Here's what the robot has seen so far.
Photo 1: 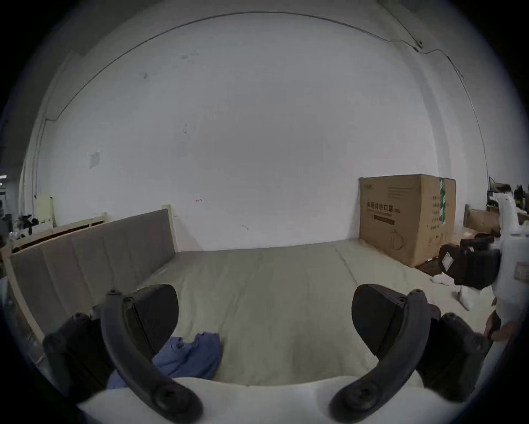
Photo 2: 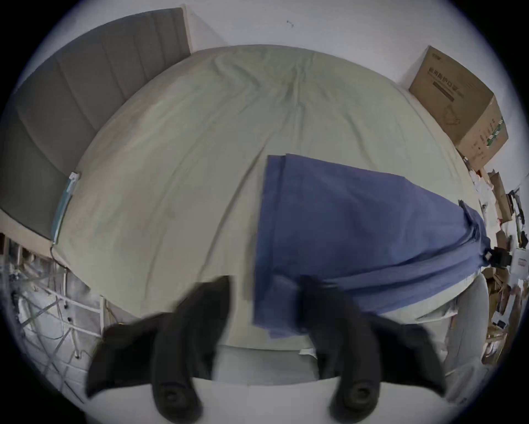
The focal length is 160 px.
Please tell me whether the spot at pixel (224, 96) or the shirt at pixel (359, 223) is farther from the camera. spot at pixel (224, 96)
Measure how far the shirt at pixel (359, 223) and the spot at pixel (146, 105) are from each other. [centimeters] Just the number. 50
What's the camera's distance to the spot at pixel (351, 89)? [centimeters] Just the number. 30
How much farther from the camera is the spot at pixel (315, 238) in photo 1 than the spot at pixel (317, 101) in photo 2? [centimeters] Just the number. 91
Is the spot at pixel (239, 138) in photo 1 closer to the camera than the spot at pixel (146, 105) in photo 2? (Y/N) N
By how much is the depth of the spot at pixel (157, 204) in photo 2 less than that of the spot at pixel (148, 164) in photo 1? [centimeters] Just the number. 89
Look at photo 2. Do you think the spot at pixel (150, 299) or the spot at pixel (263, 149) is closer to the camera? spot at pixel (150, 299)
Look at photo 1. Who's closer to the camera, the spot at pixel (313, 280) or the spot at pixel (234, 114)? spot at pixel (313, 280)
